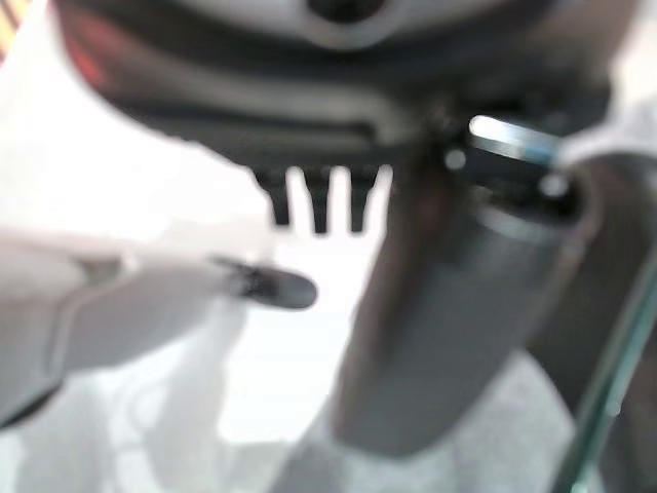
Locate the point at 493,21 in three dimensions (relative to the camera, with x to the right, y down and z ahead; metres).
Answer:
(0.018, -0.029, 0.038)

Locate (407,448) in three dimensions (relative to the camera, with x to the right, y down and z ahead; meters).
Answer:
(0.025, 0.073, 0.119)

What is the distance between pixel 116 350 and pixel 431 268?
8.52 inches

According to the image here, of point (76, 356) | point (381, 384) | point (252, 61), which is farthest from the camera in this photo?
point (76, 356)

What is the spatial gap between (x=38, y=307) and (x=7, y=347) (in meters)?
0.021

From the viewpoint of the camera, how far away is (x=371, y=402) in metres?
0.107

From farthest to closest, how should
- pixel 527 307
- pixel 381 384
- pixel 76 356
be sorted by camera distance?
pixel 76 356 → pixel 381 384 → pixel 527 307

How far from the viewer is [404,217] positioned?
6.5 cm

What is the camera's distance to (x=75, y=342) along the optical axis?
0.535 feet

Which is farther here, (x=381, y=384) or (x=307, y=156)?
(x=381, y=384)

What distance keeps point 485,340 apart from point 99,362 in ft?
0.702

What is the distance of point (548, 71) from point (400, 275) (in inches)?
1.67

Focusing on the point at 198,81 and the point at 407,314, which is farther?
the point at 407,314

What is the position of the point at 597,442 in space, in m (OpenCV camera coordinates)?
(0.138, 0.099, 0.166)

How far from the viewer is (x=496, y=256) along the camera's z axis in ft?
0.176

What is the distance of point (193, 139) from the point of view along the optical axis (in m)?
0.061

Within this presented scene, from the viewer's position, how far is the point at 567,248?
0.175 ft

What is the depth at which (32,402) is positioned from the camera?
0.505 feet

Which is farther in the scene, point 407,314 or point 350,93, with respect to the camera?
point 407,314

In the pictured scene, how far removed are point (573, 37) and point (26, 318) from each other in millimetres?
200

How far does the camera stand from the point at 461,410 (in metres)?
0.096

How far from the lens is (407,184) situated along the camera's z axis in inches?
2.49
